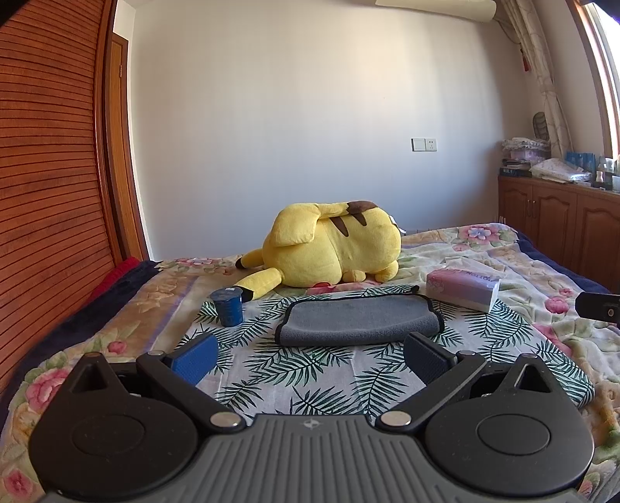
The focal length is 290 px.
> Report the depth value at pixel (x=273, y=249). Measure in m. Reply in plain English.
The depth is 0.759 metres.
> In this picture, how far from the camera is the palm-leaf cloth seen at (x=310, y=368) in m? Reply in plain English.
0.430 metres or so.
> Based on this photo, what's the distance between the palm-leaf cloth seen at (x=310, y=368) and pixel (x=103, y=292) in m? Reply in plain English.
Estimated: 0.659 metres.
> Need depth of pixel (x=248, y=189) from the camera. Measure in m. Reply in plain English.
Roughly 1.742 metres from the viewpoint.
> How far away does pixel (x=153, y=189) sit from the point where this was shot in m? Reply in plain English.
That's 1.712 metres.
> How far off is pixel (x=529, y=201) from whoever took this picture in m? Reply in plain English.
It's roughly 1.392 metres from the lens.
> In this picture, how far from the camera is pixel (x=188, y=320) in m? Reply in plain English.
I'd say 0.631 metres.
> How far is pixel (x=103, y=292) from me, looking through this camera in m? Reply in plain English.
I'd say 0.676 metres.
